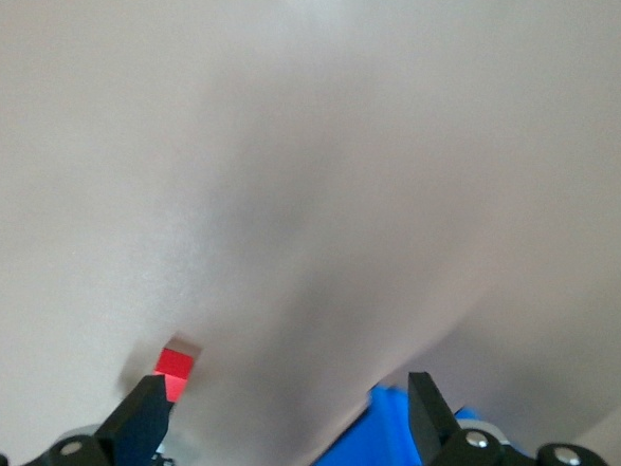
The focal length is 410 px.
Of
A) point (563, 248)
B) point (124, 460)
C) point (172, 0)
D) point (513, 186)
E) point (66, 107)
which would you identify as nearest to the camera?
point (124, 460)

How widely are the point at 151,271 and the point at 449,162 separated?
0.309 m

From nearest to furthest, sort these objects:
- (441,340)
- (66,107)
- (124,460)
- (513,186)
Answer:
(124,460) < (66,107) < (513,186) < (441,340)

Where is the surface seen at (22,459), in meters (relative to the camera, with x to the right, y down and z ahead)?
(-0.374, 0.295, 0.534)

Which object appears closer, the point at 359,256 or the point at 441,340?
the point at 359,256

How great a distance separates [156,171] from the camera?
14.58 inches

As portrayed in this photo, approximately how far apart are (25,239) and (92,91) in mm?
167

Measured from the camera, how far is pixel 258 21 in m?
0.319

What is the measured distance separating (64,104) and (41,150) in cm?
4.9

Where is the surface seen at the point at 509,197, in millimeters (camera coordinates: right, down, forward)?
(191, -35, 389)

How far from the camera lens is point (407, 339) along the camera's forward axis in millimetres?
463

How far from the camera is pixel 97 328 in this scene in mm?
445

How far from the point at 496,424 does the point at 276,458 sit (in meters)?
0.293

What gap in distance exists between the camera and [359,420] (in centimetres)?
51.8

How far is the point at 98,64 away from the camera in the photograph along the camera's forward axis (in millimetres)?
330

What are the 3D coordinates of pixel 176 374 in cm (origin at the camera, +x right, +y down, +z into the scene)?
(-14.6, 15.5, 44.6)

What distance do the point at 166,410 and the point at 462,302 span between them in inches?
14.16

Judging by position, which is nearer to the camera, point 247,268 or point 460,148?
point 460,148

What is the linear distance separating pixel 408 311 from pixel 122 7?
1.263 ft

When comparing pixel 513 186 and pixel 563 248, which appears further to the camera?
pixel 563 248

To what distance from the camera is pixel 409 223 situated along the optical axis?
0.399 metres

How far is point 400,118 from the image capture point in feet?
1.163

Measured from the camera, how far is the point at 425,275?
42.6cm
